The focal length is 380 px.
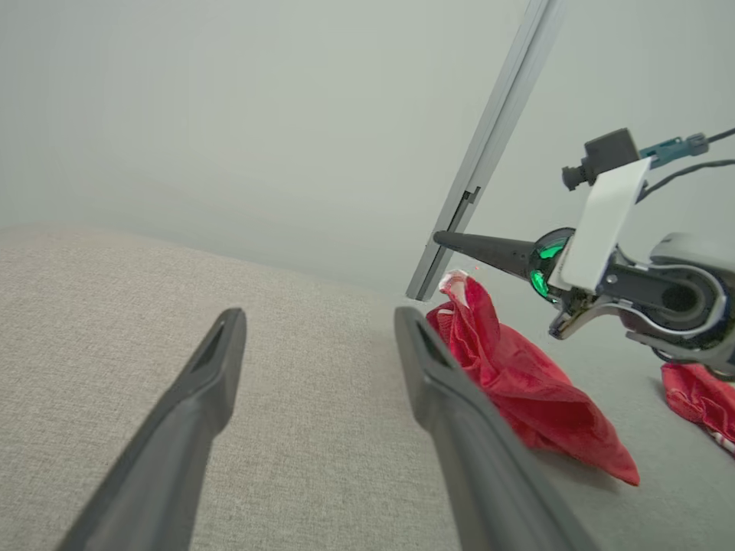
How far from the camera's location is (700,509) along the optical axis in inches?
12.28

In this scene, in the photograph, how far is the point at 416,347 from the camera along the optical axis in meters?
0.089

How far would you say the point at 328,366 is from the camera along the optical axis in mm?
314

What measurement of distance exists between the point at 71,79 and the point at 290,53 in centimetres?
37.2

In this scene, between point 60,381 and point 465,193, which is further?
point 465,193

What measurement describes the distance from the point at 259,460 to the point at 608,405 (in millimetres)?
378

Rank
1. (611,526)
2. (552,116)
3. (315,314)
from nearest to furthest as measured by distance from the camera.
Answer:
1. (611,526)
2. (315,314)
3. (552,116)

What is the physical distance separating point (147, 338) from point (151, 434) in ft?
0.840

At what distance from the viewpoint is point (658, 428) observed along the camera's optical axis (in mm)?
406

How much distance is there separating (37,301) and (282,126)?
50.0cm

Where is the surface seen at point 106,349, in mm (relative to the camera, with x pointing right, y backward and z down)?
(-190, -251, 54)

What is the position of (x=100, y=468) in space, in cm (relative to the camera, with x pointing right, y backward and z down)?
(-14.3, -17.9, 10.4)

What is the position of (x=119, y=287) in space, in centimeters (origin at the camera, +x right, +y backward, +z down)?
(-23.0, -32.4, 1.1)

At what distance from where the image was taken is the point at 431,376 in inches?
3.09

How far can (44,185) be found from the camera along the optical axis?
0.640m

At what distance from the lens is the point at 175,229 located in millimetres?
712

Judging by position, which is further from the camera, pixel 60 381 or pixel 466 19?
pixel 466 19

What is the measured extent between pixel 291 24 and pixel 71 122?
41.7 cm

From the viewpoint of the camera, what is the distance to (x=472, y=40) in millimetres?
654

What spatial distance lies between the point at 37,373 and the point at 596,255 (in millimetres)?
345

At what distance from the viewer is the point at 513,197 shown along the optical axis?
2.601ft

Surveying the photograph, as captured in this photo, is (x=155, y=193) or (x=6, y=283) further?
(x=155, y=193)

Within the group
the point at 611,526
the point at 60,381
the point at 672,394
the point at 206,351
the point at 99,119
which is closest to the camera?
the point at 206,351
